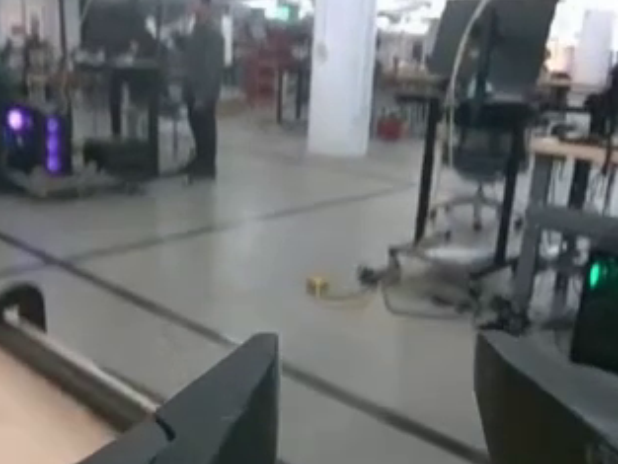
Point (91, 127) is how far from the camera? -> 5.31m.
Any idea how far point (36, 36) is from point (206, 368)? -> 4.11m.
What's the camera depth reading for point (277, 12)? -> 6.14m.
